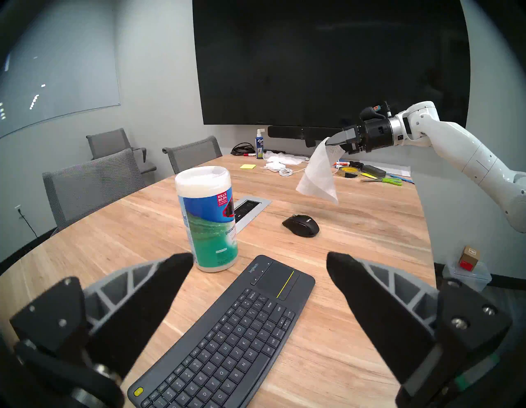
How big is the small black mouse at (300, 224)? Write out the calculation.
True size ≈ 8.2 cm
Endpoints: (291, 216), (314, 235)
Apparent size = sqrt((314 - 291)^2 + (235 - 216)^2) = 30 px
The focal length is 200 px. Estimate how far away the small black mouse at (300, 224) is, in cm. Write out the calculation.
Distance = focal length * true size / apparent size = 200 * 8.2 / 30 = 54.7 cm
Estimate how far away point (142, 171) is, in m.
2.064
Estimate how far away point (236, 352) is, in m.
0.266
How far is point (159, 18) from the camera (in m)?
1.444
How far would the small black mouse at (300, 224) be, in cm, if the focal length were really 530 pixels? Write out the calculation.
Distance = focal length * true size / apparent size = 530 * 8.2 / 30 = 144.9 cm
